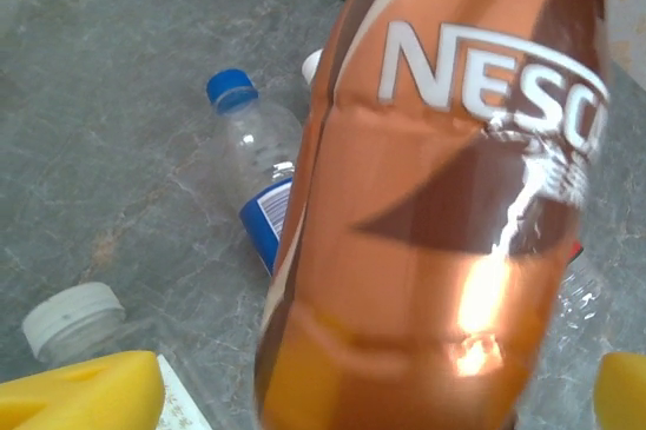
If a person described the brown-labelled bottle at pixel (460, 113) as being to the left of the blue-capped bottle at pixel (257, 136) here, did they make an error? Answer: yes
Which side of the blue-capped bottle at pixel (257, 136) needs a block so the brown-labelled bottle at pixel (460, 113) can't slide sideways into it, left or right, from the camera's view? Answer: right
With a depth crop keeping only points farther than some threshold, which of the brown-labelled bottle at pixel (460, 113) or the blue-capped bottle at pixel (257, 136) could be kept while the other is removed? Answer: the blue-capped bottle
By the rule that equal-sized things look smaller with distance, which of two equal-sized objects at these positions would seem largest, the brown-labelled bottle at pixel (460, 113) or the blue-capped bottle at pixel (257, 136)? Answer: the brown-labelled bottle
